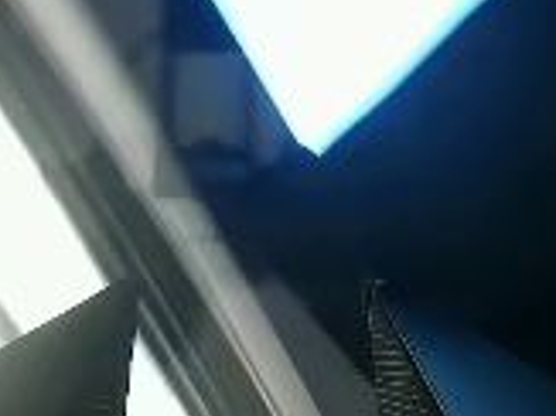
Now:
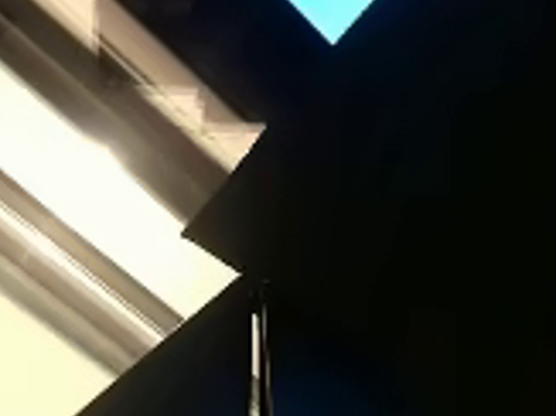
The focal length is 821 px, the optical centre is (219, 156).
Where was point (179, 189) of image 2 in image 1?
out of view
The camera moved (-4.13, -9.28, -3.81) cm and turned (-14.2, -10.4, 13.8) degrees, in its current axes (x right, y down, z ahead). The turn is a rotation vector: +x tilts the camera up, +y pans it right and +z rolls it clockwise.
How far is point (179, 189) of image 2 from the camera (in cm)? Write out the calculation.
In image 1: out of view, so can't triangulate
Estimated depth: about 22.3 cm
